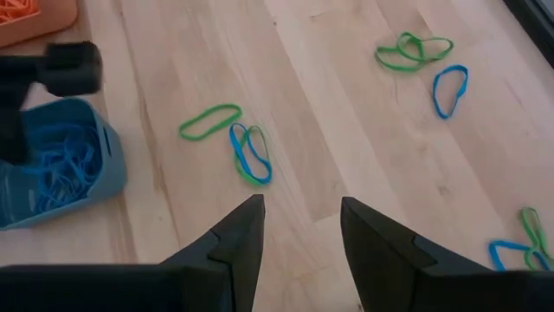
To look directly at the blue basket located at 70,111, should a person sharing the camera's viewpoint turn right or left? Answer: left
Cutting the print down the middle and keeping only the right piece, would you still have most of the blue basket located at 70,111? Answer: no
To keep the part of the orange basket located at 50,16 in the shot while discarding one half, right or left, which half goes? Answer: right
